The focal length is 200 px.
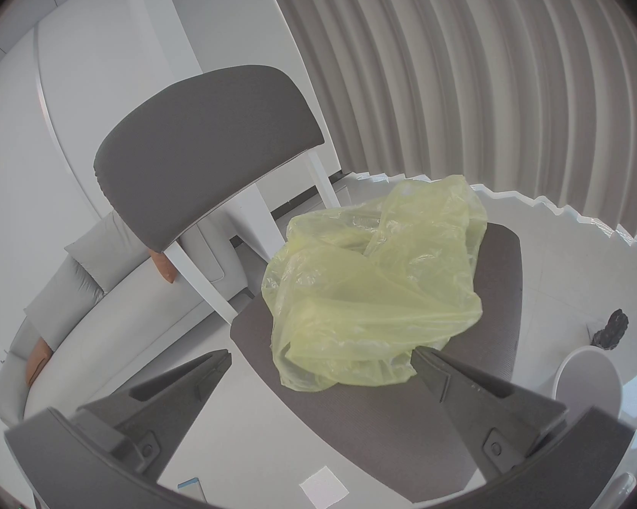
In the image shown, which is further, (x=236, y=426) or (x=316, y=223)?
(x=236, y=426)

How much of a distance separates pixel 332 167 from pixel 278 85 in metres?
1.759

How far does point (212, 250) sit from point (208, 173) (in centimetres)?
58.4

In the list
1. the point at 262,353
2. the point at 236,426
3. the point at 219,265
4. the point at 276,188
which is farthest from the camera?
the point at 276,188

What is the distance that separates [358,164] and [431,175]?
77.9cm

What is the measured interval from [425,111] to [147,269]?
1.831 metres

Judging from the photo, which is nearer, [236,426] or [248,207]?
[236,426]

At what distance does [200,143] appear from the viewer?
0.250 m

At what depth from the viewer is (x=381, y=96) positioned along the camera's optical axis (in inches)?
47.11

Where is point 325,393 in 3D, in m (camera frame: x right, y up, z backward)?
(0.008, -0.160, -0.200)

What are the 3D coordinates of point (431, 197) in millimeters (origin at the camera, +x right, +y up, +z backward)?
(158, 80, -250)

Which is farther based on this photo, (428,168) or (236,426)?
(428,168)

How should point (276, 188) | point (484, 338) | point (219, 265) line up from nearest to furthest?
point (484, 338), point (219, 265), point (276, 188)

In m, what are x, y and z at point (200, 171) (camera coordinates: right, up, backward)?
(-0.179, 0.126, -0.259)

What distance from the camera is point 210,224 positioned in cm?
76.4

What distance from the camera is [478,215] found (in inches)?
9.38

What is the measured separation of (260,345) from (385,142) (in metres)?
1.703

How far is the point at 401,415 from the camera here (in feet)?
0.502

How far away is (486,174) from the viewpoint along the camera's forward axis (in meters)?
1.005

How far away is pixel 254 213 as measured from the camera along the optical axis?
0.907 m

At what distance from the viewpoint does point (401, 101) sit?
1.108 m

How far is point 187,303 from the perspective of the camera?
789 millimetres

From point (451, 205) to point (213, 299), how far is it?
1.348 feet
